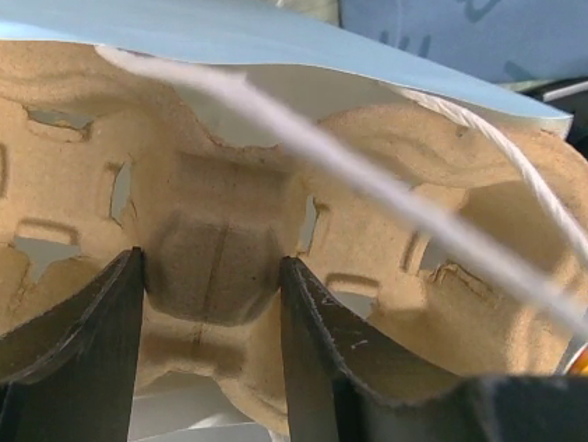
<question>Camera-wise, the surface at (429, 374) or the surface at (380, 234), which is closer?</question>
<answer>surface at (429, 374)</answer>
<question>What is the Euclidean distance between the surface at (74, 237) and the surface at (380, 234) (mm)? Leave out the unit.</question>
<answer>102</answer>
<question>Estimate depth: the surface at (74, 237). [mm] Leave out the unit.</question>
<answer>169</answer>
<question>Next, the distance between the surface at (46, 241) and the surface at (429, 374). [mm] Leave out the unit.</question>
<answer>139</answer>
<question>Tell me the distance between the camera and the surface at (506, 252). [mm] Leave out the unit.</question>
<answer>174</answer>
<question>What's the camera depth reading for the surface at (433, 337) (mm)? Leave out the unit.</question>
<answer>193</answer>
